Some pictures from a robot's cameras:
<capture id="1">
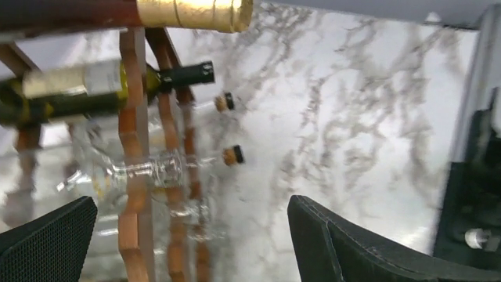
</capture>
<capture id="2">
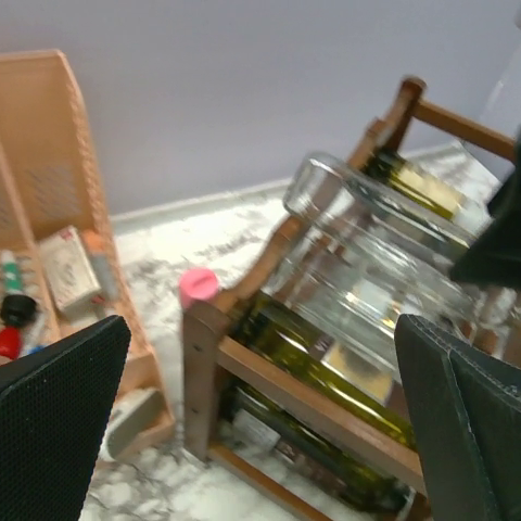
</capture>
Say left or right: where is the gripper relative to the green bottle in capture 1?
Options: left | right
right
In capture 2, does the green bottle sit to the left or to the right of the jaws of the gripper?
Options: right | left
right
